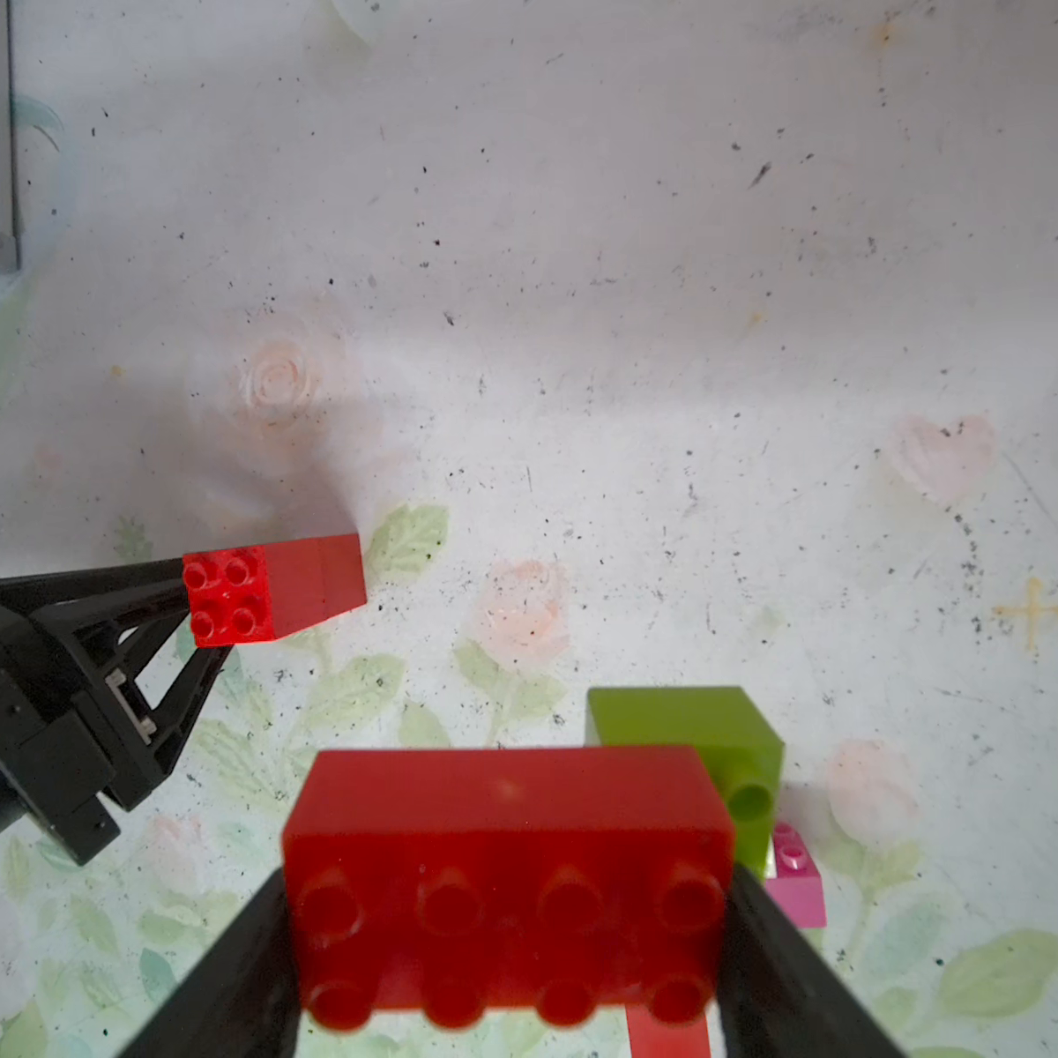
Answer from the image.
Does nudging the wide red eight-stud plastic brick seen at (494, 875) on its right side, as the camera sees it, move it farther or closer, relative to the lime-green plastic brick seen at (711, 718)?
farther
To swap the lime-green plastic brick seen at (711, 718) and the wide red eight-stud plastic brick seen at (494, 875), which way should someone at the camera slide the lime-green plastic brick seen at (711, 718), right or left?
left
